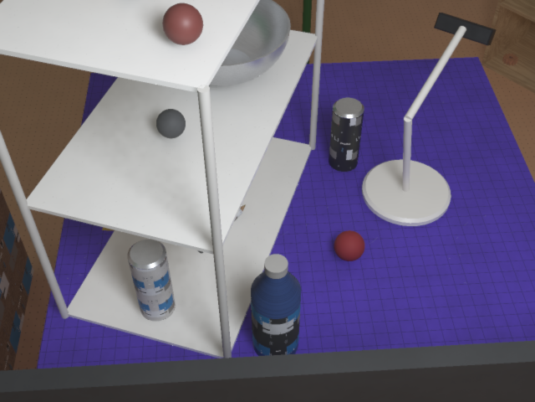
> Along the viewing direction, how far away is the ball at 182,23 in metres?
~0.666 meters
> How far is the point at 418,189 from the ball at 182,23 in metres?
~0.658 meters
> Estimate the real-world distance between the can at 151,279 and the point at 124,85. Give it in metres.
~0.295 meters
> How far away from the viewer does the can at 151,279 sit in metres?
~0.964 meters
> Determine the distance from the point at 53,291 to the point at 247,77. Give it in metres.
~0.413 meters
